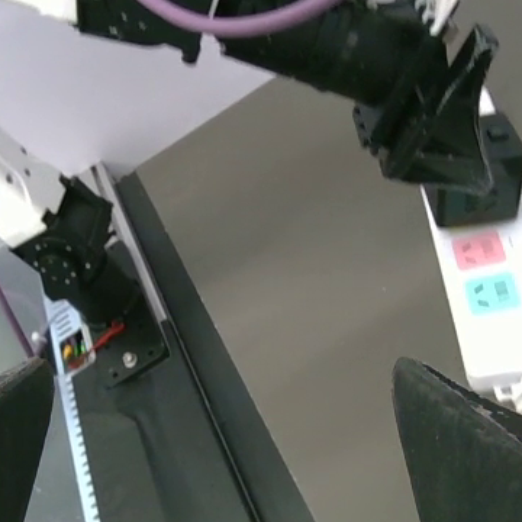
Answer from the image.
**Along the direction of approach, how far does the power strip at 518,319 lie ahead of the tips?**
About 5.8 inches

**Give the lateral move that would center the gripper on the power strip at 518,319.**
7.6 inches to the right

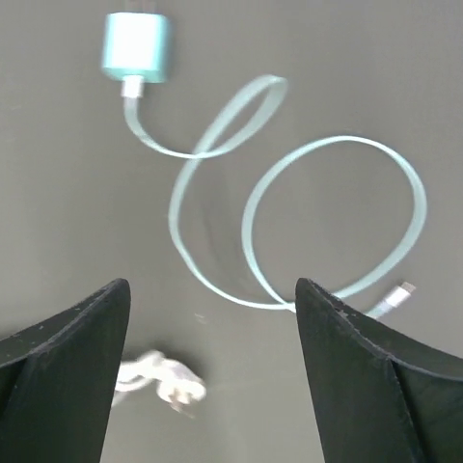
**Along the direction of approach, how far does the teal plug at 137,36 lie ahead of the tips?**
About 8.5 inches

**Give the lateral move that would center the gripper on the teal plug at 137,36.**
2.3 inches to the left

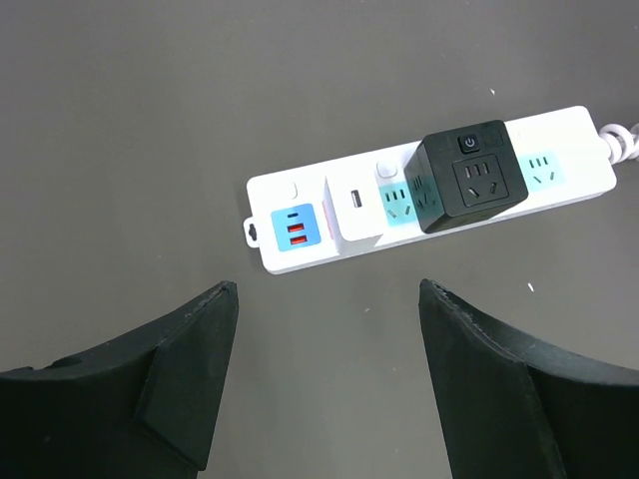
**Along the direction of approach, how far does the power strip at 562,154 lie ahead of the tips?**
About 7.3 inches

**Give the lateral move that would center the gripper on the power strip at 562,154.**
7.8 inches to the right

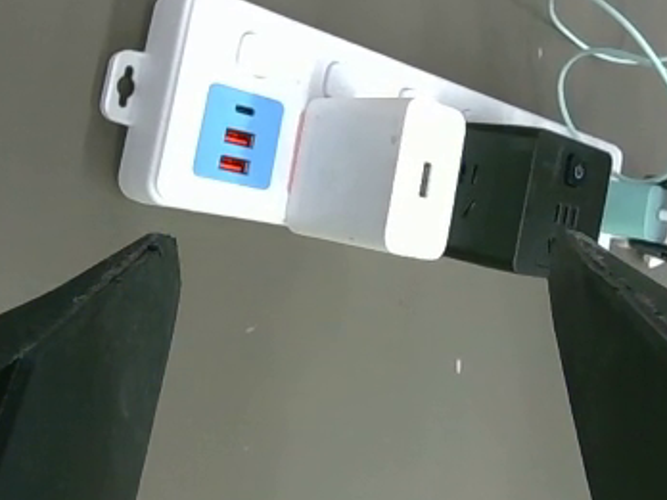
**Along the direction of approach, how far does the power strip at 225,77 lie ahead of the tips?**
About 4.4 inches

**Give the lateral move that would center the gripper on the plug at 531,182.**
2.6 inches to the right

